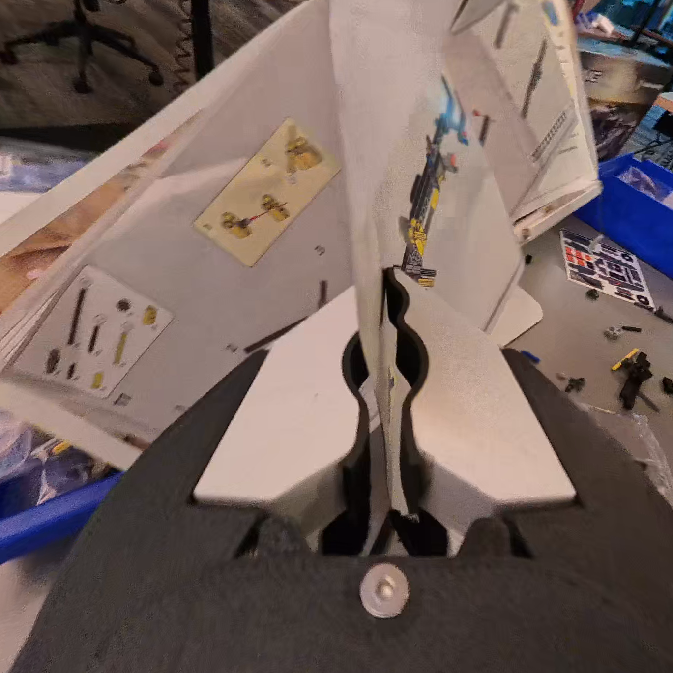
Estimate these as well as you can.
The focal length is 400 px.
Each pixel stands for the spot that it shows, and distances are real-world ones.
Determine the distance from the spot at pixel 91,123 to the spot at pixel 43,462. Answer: 216.0 cm.
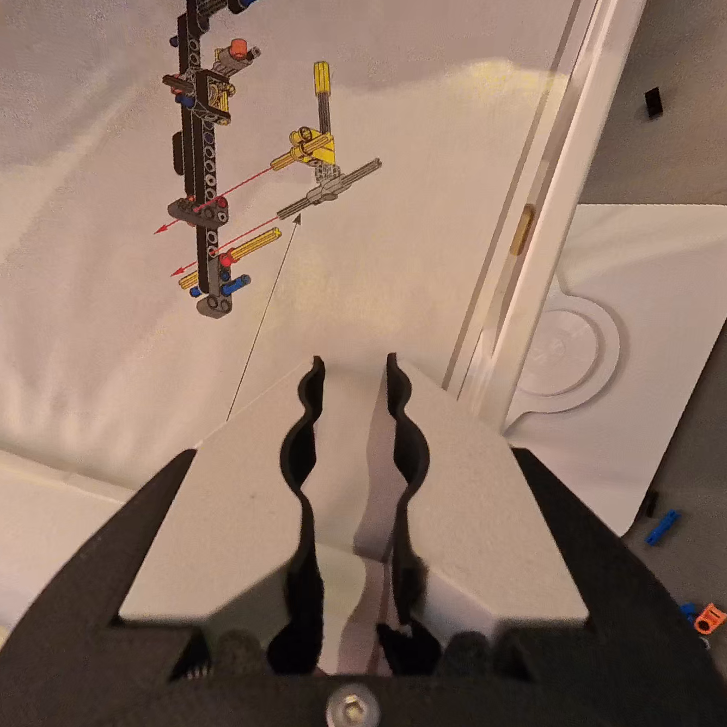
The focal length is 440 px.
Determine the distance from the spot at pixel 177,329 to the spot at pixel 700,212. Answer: 31.6 cm.
